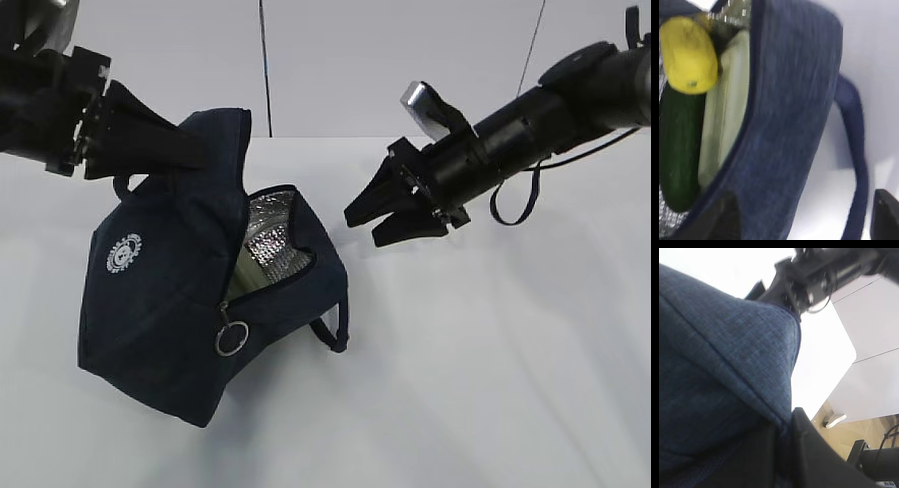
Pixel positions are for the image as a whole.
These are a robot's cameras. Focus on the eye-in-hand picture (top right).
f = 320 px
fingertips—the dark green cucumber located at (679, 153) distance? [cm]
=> About 21.8 centimetres.
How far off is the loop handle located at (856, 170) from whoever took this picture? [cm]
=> About 24.7 centimetres.
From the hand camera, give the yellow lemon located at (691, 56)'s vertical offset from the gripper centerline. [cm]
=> 3.1 centimetres up.
